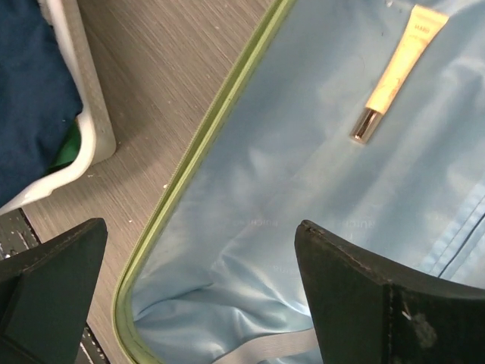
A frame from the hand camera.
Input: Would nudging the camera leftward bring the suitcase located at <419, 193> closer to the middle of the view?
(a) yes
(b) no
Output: (b) no
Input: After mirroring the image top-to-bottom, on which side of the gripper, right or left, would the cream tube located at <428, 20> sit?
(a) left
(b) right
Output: (b) right
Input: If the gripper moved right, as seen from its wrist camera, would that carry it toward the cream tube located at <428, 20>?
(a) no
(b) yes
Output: (b) yes
